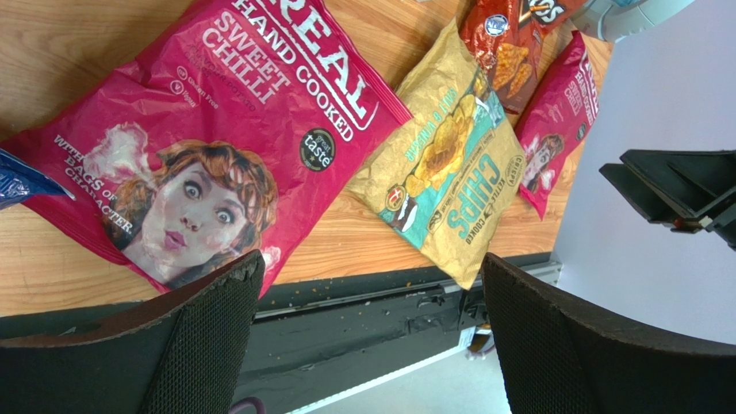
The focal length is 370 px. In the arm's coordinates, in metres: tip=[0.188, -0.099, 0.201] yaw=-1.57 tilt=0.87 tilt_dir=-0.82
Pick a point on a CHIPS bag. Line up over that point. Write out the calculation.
CHIPS bag: pixel (205, 154)
Spot straight below the gripper: (233, 186)
Gap right in the image: about -0.013 m
Gap up in the image: about 0.022 m
Image right, in the arm's axes = (cos(yaw), sin(yaw)) = (cos(-1.57), sin(-1.57)) = (0.001, -1.000)
Image up, in the arm's axes = (-sin(yaw), cos(yaw)) = (1.000, 0.001)
Move = gap right * image right + gap up * image up = -0.013 * (0.001, -1.000) + 0.022 * (1.000, 0.001) = (0.022, 0.013) m
Target = tip + move = (0.188, -0.099) + (0.022, 0.013) = (0.210, -0.086) m
Distance to move = sqrt(0.022^2 + 0.013^2) = 0.026 m
Lined up before the move (within 0.02 m)? 0.026 >= 0.02, so no
